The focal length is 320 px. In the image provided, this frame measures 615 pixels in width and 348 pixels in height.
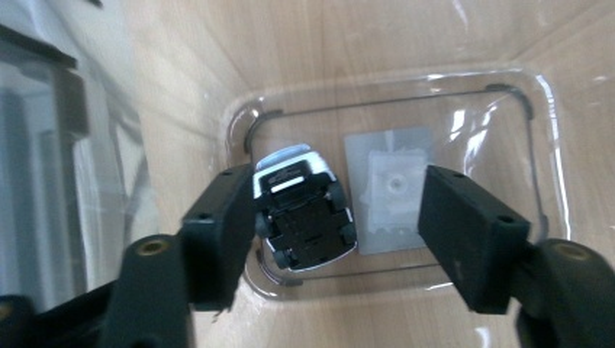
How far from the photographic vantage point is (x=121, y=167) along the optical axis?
0.624 ft

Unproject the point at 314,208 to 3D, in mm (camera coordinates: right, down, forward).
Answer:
(3, 16, 142)

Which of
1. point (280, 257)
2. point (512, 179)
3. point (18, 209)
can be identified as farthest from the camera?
point (512, 179)

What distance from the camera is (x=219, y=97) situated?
0.190 metres

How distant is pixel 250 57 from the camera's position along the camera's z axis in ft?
0.625

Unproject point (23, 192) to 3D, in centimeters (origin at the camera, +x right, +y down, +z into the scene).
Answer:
(-6.8, 0.4, 7.5)

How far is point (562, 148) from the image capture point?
0.613 feet

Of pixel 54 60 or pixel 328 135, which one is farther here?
pixel 328 135

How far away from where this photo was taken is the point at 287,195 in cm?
13.5

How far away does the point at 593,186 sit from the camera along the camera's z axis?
18.7cm

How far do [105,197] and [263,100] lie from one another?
0.112m

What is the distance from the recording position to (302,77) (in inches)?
7.45

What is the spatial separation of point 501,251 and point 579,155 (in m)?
0.177

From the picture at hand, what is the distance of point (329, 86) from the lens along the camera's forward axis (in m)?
0.189

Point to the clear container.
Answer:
[537, 94]

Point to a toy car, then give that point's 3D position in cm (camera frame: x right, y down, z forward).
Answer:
(305, 218), at (-0.1, 2.1, 14.5)

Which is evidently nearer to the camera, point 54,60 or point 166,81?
point 54,60

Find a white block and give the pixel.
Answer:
(395, 192)

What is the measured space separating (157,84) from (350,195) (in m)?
0.134
